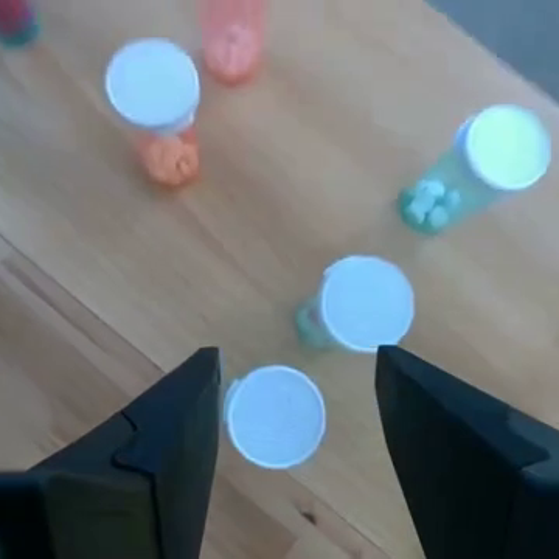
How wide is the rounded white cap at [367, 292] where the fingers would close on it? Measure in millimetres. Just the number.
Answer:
27
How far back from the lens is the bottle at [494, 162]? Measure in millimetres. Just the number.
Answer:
147
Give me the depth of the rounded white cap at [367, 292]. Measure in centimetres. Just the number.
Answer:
13.9
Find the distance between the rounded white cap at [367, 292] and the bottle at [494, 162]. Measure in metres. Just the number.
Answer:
0.055
